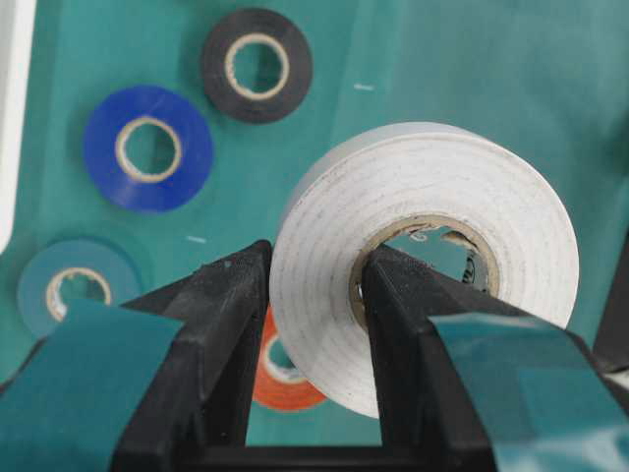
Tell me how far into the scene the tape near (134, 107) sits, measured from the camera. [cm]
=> 37.5 centimeters.
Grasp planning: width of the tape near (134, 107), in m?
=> 0.076 meters.
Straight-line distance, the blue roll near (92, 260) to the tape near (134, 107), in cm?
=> 9.7 centimeters.
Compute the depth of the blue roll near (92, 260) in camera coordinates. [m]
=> 0.388 meters.
